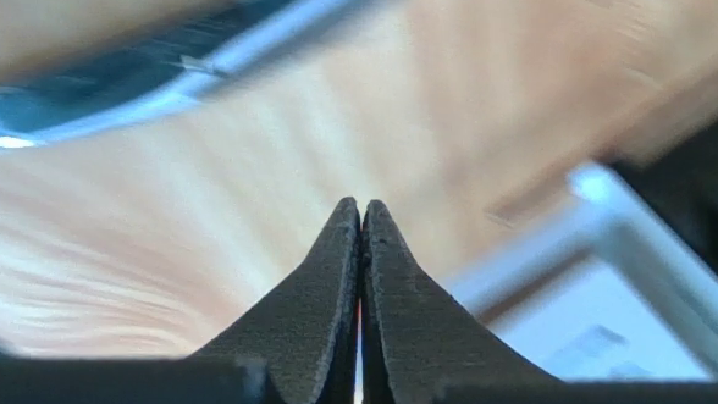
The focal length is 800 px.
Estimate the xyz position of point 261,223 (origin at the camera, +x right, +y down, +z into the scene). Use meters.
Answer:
(-0.024, 0.005, 0.203)

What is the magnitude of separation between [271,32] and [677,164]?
0.531 feet

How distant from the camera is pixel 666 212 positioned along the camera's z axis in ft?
0.819

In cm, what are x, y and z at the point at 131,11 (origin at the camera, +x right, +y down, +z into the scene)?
(-4.2, -3.5, 14.2)

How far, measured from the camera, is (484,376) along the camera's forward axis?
0.074 metres

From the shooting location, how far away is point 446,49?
0.188 m

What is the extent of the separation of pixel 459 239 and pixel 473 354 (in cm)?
17.5

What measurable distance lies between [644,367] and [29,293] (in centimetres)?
16.2

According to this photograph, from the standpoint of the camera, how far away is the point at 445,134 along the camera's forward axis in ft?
0.695

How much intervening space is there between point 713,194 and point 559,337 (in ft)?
0.223

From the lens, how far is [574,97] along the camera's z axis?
0.746 feet

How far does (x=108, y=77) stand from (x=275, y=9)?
0.115 feet

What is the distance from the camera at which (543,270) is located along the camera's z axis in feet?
0.852

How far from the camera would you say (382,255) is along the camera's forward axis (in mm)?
115

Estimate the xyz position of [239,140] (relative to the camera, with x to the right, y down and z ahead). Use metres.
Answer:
(-0.027, -0.014, 0.178)

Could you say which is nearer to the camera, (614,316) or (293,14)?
(293,14)

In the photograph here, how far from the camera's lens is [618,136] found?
25.5 centimetres

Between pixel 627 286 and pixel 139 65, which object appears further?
pixel 627 286

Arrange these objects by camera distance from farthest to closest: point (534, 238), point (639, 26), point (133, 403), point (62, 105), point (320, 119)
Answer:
point (534, 238) > point (639, 26) > point (320, 119) > point (62, 105) > point (133, 403)

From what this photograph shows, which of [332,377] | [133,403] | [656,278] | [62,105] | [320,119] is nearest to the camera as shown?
[133,403]

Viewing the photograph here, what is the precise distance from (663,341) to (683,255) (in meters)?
0.025

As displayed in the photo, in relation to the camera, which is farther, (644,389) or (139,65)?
(139,65)

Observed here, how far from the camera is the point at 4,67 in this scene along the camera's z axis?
0.456ft
